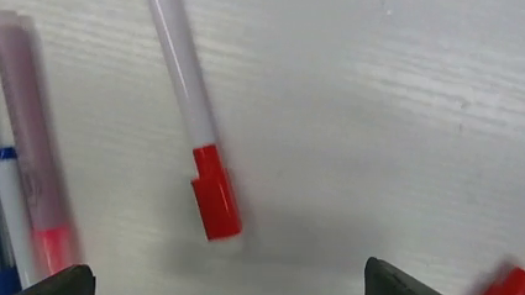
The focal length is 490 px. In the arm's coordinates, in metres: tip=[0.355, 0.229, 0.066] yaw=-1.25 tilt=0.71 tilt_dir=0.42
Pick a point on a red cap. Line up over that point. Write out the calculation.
Red cap: at (216, 193)
Going straight down, the gripper lands at: (240, 242)
Gap right in the picture ≈ -0.007 m
Gap up in the picture ≈ 0.020 m
Picture right, in the arm's axes = (cos(yaw), sin(yaw)) = (cos(-1.25), sin(-1.25)) = (0.315, -0.949)
Picture up, in the arm's axes = (-sin(yaw), cos(yaw)) = (0.949, 0.315)
Move = gap right × picture right + gap up × picture up = -0.007 × (0.315, -0.949) + 0.020 × (0.949, 0.315) = (0.017, 0.013) m
Goal = tip + move = (0.355, 0.229) + (0.017, 0.013) = (0.372, 0.242) m
Length of the move = √(0.017² + 0.013²) = 0.021 m
Lined up already (within 0.02 m)? 0.021 ≥ 0.02, so no
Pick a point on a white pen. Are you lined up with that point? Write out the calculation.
White pen: at (177, 54)
Going straight down, the gripper lands at: (240, 242)
Gap right in the picture ≈ -0.020 m
Gap up in the picture ≈ 0.069 m
Picture right, in the arm's axes = (cos(yaw), sin(yaw)) = (cos(-1.25), sin(-1.25)) = (0.315, -0.949)
Picture up, in the arm's axes = (-sin(yaw), cos(yaw)) = (0.949, 0.315)
Move = gap right × picture right + gap up × picture up = -0.020 × (0.315, -0.949) + 0.069 × (0.949, 0.315) = (0.059, 0.041) m
Goal = tip + move = (0.355, 0.229) + (0.059, 0.041) = (0.414, 0.270) m
Length of the move = √(0.059² + 0.041²) = 0.072 m
Lined up (within 0.02 m)? 0.072 ≥ 0.02, so no
